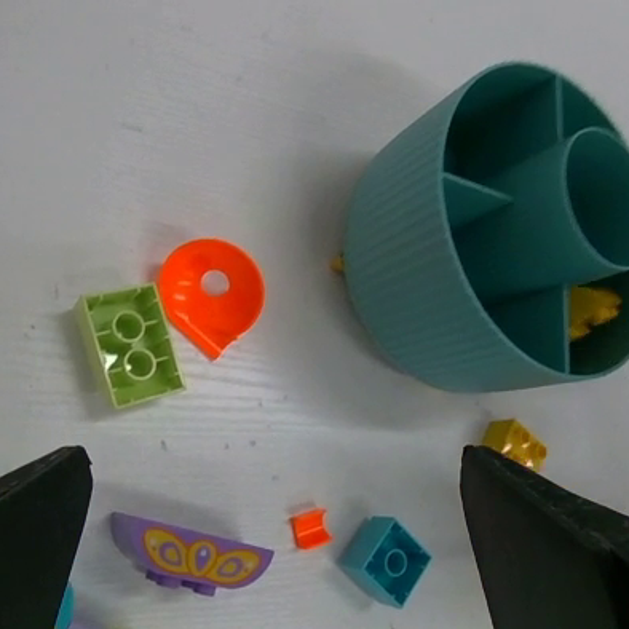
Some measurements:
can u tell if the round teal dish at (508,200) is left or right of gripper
right
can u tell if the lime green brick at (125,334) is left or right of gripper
left
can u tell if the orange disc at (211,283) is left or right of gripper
left
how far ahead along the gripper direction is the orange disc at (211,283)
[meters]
about 0.138 m
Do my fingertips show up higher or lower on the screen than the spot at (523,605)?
higher
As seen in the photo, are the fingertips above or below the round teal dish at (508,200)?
below
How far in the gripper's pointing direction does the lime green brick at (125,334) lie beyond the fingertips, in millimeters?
about 105 mm
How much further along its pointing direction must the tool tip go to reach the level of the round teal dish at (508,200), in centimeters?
about 15.3 cm
